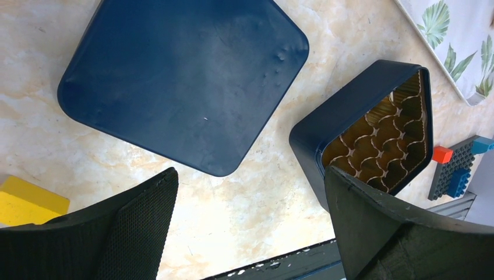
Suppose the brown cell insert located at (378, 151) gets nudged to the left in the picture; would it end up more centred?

Yes

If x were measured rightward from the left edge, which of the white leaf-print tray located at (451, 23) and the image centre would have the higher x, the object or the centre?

The object

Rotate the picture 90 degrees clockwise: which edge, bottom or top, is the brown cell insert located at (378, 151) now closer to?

Bottom

